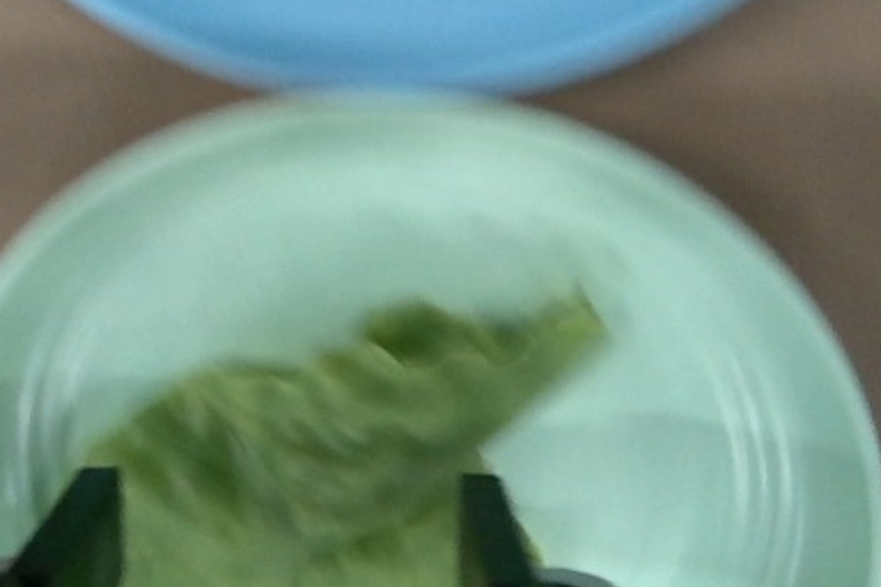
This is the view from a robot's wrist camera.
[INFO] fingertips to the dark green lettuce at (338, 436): 1.1 inches
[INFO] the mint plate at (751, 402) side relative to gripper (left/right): right
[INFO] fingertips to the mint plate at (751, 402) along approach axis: 0.8 inches
